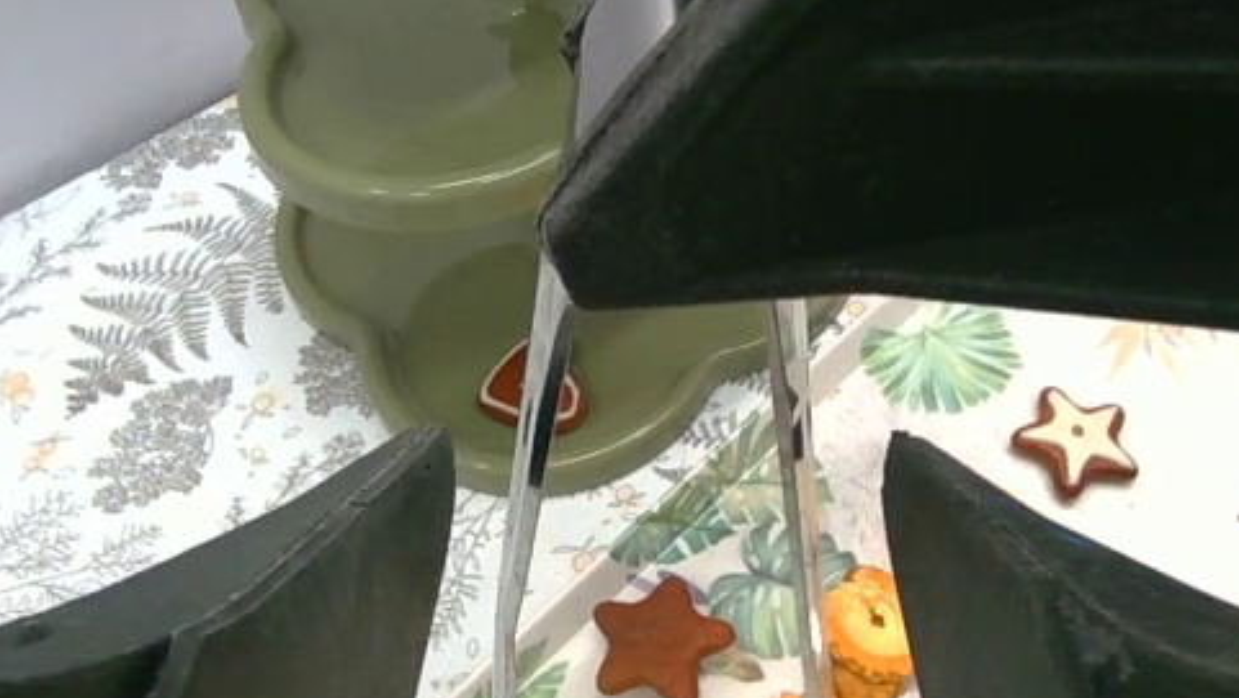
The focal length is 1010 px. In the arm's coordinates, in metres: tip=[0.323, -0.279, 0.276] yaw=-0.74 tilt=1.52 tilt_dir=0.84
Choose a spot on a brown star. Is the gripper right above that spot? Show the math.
Brown star: at (660, 634)
Where the gripper would land: (668, 455)
Error right in the image ~ -0.012 m
Error up in the image ~ 0.058 m (measured parallel to the ground, though from here the point appears below the landing spot)
Image right, in the arm's axes = (cos(yaw), sin(yaw)) = (cos(-0.74), sin(-0.74)) = (0.738, -0.674)
Image up, in the arm's axes = (-sin(yaw), cos(yaw)) = (0.674, 0.738)
Move = error right * image right + error up * image up = -0.012 * (0.738, -0.674) + 0.058 * (0.674, 0.738) = (0.030, 0.051) m
New position = tip + move = (0.323, -0.279) + (0.030, 0.051) = (0.353, -0.228) m
Distance to move = sqrt(0.030**2 + 0.051**2) = 0.059 m
Lined up (within 0.02 m)? 0.059 >= 0.02, so no
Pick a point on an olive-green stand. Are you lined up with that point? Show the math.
Olive-green stand: at (408, 81)
Where the gripper would land: (668, 455)
Error right in the image ~ -0.101 m
Error up in the image ~ 0.213 m
Image right, in the arm's axes = (cos(yaw), sin(yaw)) = (cos(-0.74), sin(-0.74)) = (0.738, -0.674)
Image up, in the arm's axes = (-sin(yaw), cos(yaw)) = (0.674, 0.738)
Move = error right * image right + error up * image up = -0.101 * (0.738, -0.674) + 0.213 * (0.674, 0.738) = (0.069, 0.225) m
New position = tip + move = (0.323, -0.279) + (0.069, 0.225) = (0.392, -0.054) m
Distance to move = sqrt(0.069**2 + 0.225**2) = 0.235 m
Lined up (within 0.02 m)? 0.235 >= 0.02, so no
